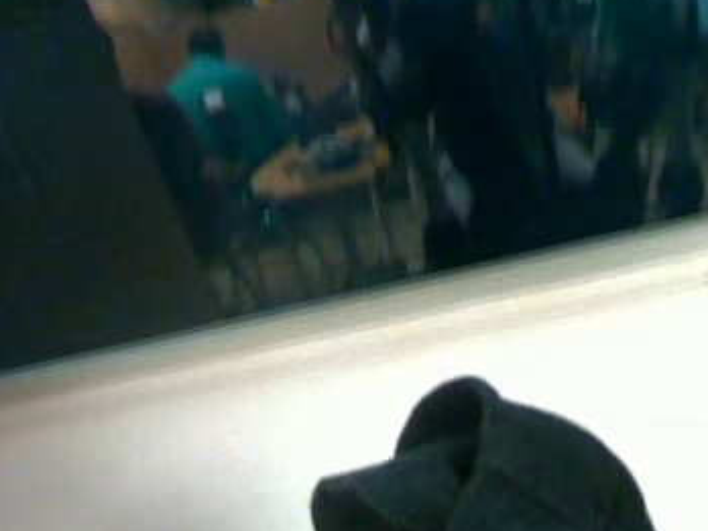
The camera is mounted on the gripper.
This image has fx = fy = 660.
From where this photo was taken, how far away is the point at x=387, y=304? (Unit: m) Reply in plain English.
From the viewpoint of this photo, the point at x=387, y=304 is 0.521 metres away.
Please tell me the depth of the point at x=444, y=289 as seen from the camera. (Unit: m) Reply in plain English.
The range from the camera to the point at x=444, y=289 is 0.513 metres.
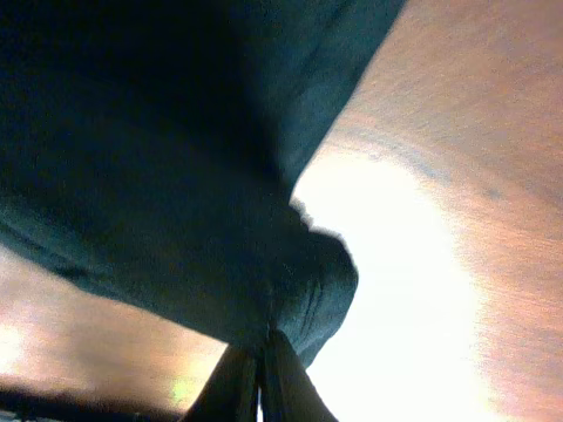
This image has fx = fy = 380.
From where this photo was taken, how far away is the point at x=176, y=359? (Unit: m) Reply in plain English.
From the viewpoint of this photo, the point at x=176, y=359 is 0.345 metres away.
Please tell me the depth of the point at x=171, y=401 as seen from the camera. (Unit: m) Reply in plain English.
The range from the camera to the point at x=171, y=401 is 0.370 metres.
